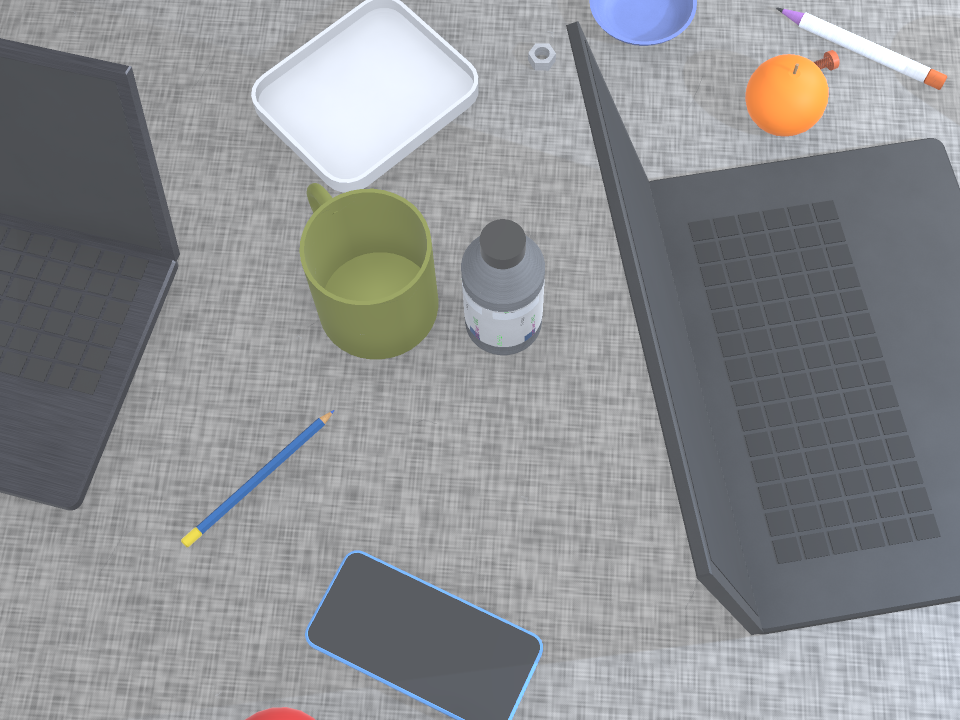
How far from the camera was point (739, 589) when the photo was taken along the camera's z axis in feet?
2.403

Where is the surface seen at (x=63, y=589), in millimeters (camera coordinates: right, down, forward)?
(-282, 155, 845)

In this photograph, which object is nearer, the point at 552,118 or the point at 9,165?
the point at 9,165

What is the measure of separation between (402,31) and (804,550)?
51.9cm

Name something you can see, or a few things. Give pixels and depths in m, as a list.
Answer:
- tray (365, 93): 0.996 m
- laptop (800, 367): 0.884 m

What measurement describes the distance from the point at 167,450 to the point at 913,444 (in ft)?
1.708

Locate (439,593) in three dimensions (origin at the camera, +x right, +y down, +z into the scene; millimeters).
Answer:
(-27, 155, 830)

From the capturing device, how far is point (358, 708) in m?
0.809

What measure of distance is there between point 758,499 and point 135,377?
1.478 feet

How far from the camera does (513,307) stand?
83.5 cm

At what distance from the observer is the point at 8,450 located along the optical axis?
0.872 m

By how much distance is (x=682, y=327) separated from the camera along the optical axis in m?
0.864

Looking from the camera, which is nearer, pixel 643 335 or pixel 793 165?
pixel 643 335

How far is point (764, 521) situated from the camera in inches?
33.10

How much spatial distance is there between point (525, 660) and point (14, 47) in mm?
510

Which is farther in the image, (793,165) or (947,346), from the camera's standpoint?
(793,165)

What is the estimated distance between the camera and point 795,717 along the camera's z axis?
80.1 cm

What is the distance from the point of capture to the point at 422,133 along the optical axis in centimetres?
96.8
